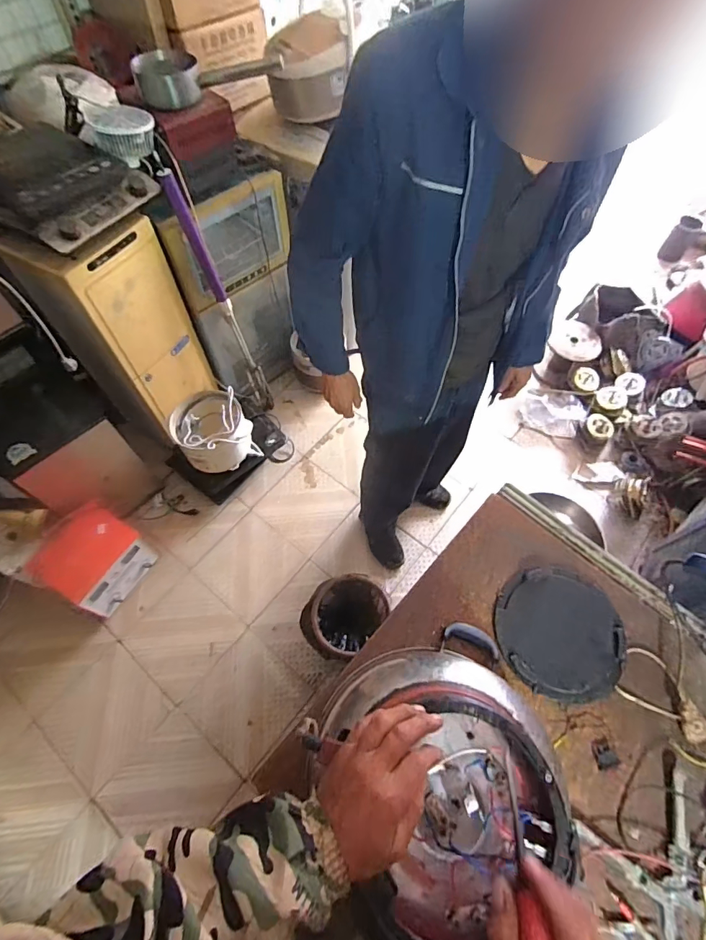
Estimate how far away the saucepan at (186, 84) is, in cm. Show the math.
Endpoints: (130, 66), (282, 66)
True size ≈ 37.0 cm
Size in the image = 282 - 130 = 152 px
Focal length ≈ 450 px
Depth = focal length · true size / size in the image = 450 · 37.0 / 152 = 109.5 cm
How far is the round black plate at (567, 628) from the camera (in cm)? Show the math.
Endpoints: (562, 569), (562, 704)
True size ≈ 20.5 cm
Size in the image = 704 - 569 = 135 px
Depth = focal length · true size / size in the image = 450 · 20.5 / 135 = 68.3 cm
